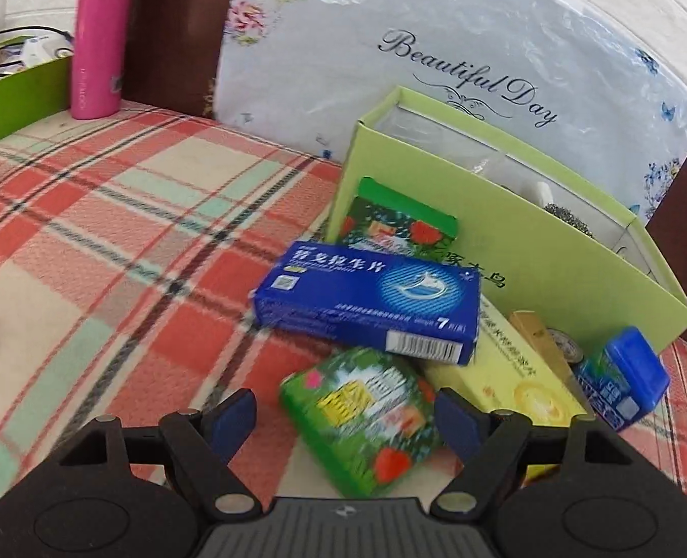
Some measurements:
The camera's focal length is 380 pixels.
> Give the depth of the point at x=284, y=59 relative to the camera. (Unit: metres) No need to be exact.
0.32
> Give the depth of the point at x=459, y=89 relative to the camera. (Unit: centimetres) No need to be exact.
30
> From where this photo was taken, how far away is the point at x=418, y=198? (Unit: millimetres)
207
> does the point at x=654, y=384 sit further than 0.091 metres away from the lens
Yes
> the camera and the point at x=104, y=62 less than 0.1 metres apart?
No
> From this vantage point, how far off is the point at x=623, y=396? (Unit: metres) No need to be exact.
0.17
